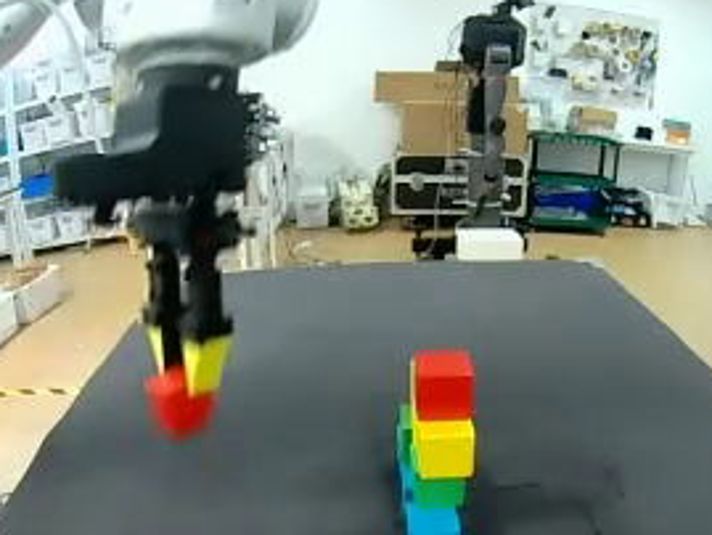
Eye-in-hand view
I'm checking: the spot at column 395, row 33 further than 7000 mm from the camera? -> No
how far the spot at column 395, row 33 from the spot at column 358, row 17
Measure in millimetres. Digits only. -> 319
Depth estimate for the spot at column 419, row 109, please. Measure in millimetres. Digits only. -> 3895
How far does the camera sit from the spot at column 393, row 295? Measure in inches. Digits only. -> 29.1
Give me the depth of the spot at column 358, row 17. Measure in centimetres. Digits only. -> 409.9
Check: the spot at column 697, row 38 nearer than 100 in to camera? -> No
